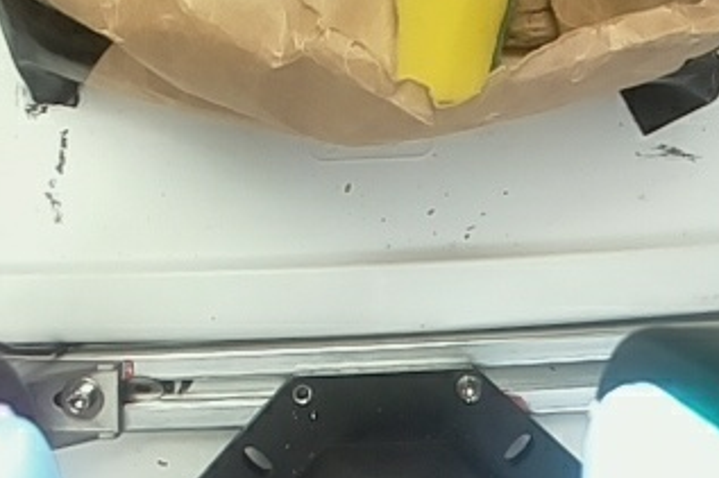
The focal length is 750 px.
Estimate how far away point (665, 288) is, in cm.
28.4
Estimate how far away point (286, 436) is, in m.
0.263
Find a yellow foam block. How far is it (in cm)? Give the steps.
Location: (454, 1)
Edge pixels: (398, 16), (498, 44)
Size in the image = √((498 - 398)² + (44 - 16)²) = 104 px
Real size ≈ 3.7 cm
Depth = focal length × real size / size in the image = 750 × 3.7 / 104 = 26.7 cm
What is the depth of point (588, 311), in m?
0.285
